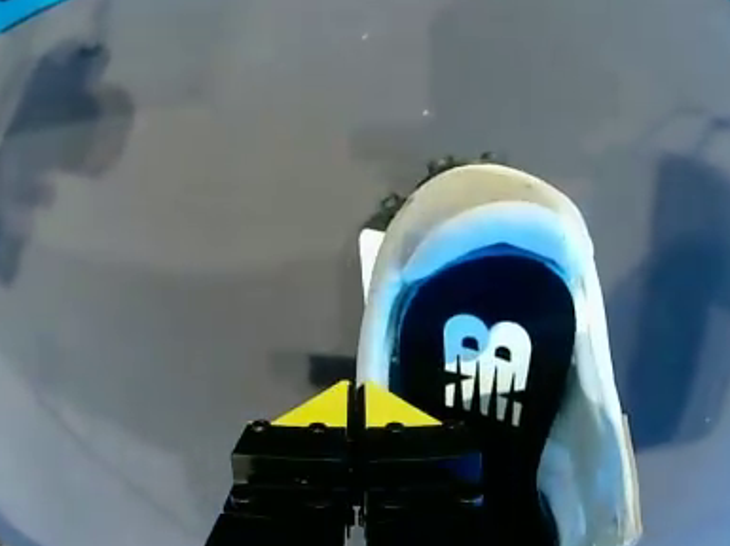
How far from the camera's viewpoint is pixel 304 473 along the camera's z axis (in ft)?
0.246

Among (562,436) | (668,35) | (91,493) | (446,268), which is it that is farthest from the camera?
(91,493)

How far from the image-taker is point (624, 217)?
0.190 m

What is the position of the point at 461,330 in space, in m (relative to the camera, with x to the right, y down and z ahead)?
(0.029, 0.018, 0.118)

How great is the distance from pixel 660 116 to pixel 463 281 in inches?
7.90

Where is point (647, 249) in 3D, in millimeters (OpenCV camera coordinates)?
(163, -10, 188)

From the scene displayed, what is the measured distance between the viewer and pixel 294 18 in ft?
0.686

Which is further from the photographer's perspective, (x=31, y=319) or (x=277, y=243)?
(x=31, y=319)

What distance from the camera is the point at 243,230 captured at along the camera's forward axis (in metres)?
0.214

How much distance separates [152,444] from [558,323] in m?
0.250

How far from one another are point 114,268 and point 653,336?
33.6 centimetres

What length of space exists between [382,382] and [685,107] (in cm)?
25.5

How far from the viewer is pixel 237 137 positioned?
0.214m

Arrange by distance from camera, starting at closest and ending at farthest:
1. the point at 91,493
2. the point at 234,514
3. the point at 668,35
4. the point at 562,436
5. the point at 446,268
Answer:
the point at 234,514 → the point at 446,268 → the point at 562,436 → the point at 668,35 → the point at 91,493

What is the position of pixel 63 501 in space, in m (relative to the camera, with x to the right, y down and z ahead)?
(-0.267, 0.216, 0.238)

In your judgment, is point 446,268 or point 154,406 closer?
point 446,268

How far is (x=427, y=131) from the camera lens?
202 millimetres

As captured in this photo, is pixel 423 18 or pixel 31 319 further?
pixel 31 319

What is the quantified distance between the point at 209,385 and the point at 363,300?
0.105 meters

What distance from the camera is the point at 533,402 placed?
12.9 cm

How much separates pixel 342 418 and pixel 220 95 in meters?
0.206

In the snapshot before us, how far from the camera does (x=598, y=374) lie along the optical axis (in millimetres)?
110

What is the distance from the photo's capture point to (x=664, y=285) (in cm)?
18.7
